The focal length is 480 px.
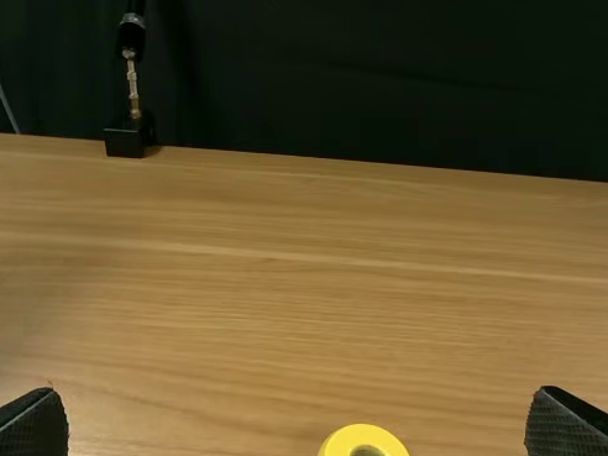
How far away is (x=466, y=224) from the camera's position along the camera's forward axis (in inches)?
19.50

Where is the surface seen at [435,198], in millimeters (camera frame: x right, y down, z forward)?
(147, -33, 543)

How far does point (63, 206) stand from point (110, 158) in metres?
0.123

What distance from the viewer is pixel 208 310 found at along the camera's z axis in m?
0.349

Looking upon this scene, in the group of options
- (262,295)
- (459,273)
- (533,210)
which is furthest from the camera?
(533,210)

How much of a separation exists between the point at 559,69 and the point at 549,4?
83 mm

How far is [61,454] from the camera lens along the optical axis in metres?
0.092

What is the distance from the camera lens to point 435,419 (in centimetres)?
28.1

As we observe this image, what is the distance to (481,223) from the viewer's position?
0.501 m

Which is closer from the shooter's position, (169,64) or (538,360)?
(538,360)

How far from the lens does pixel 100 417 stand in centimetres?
26.4

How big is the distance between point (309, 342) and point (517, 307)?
0.175 m

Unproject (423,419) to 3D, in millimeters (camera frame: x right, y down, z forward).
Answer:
(70, 113, 281)

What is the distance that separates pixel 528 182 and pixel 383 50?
254mm

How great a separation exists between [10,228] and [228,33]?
1.273 ft

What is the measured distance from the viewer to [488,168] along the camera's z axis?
2.313 feet

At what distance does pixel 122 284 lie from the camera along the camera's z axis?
368mm

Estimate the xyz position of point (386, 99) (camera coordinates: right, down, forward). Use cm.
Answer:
(11.4, -17.9, 67.5)

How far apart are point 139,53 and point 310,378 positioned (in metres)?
0.455

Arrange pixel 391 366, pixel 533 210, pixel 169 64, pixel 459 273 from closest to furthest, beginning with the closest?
pixel 391 366 < pixel 459 273 < pixel 533 210 < pixel 169 64

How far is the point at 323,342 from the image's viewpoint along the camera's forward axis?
33.0 cm

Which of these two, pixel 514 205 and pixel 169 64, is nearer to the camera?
pixel 514 205

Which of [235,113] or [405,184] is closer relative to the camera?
[405,184]
